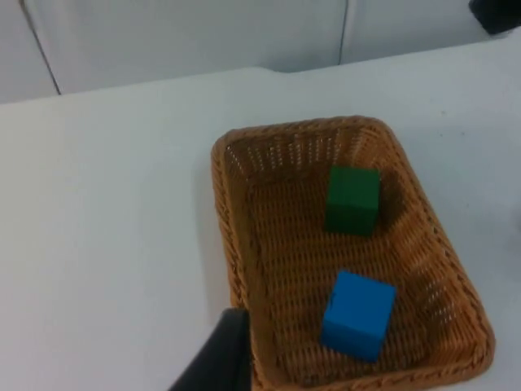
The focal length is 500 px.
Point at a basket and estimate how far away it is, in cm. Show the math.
Location: (224, 211)
Edge pixels: (228, 276), (448, 240)
Size in pixels = √((448 − 228)² + (276 − 240)²) = 223 px
Physical size ≈ 19.5 cm
Distance from the camera = focal length × physical size ÷ size in pixels = 500 × 19.5 ÷ 223 = 43.7 cm
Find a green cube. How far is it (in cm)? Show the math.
Location: (352, 199)
Edge pixels: (349, 234), (355, 167)
Size in pixels = √((355 − 349)² + (234 − 167)²) = 67 px
Physical size ≈ 6.7 cm
Distance from the camera = focal length × physical size ÷ size in pixels = 500 × 6.7 ÷ 67 = 50.0 cm
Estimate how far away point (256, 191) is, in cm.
54.4
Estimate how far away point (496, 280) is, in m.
0.488
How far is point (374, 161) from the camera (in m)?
0.541
